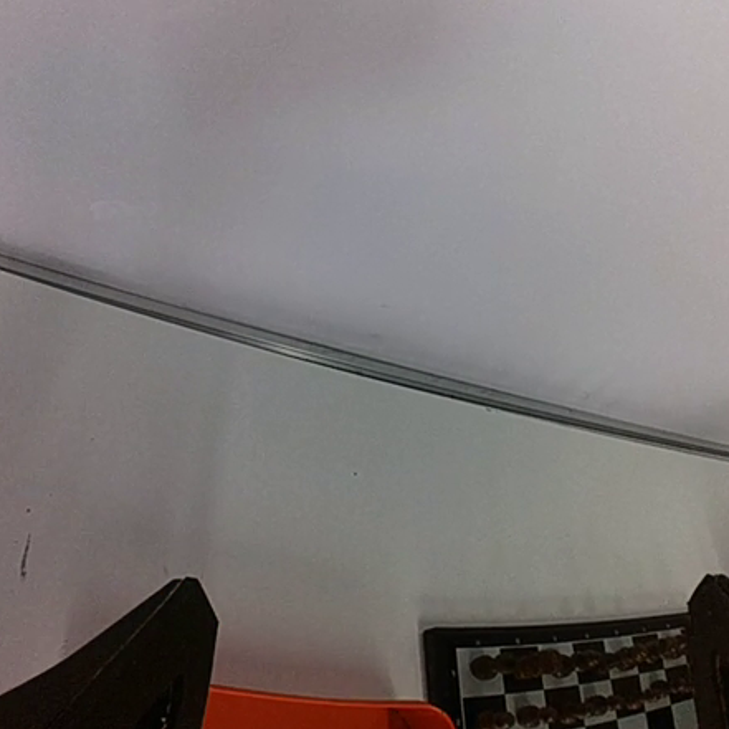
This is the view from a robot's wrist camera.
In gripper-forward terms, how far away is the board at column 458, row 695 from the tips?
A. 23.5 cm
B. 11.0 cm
B. 11.0 cm
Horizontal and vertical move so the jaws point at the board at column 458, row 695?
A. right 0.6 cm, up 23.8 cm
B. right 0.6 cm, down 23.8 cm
B. right 0.6 cm, down 23.8 cm
